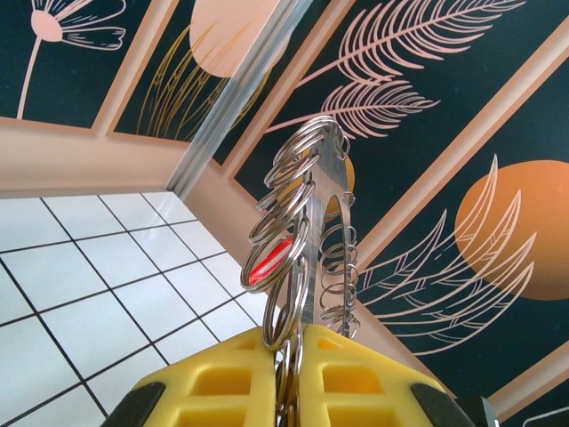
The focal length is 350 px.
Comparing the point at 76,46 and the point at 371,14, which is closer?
the point at 76,46

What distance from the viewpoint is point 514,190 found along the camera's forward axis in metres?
0.578

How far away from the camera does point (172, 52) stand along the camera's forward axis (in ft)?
1.938

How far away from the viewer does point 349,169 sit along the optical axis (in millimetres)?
697

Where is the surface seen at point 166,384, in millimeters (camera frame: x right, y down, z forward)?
(-21, 31, 64)

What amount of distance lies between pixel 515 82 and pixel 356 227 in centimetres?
36.0

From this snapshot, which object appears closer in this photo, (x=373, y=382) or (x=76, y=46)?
(x=373, y=382)

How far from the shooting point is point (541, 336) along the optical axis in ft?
1.898

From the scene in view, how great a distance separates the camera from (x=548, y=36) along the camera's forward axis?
540 millimetres

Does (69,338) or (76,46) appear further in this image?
(76,46)

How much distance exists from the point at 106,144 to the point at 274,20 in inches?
16.15

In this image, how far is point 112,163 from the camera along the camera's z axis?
67.0 centimetres

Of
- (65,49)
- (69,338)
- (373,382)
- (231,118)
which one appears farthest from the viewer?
(231,118)

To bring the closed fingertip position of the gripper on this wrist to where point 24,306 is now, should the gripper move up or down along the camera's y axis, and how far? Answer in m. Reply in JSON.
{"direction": "down", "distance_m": 0.072}

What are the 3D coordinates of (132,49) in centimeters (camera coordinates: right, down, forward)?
(-23.1, -25.4, 53.3)

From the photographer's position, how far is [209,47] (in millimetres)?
646

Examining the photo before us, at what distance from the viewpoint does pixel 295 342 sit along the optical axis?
78 millimetres

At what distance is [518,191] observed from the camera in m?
0.575

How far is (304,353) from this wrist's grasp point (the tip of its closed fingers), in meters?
0.020

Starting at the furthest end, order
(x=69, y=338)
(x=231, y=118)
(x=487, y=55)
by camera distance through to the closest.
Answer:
(x=231, y=118) → (x=487, y=55) → (x=69, y=338)

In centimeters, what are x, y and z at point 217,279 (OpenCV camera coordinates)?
(-12.4, 12.2, 66.6)

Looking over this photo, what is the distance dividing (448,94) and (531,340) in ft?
1.444

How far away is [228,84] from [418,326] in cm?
62.4

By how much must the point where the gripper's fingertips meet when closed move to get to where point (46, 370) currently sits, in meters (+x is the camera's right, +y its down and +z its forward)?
(-0.252, 0.130, 0.276)

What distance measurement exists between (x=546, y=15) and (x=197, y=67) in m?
0.580

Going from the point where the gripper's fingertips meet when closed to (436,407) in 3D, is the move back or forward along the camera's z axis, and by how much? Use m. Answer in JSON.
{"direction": "back", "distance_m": 0.037}

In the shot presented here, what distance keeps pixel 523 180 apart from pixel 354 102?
0.321 meters
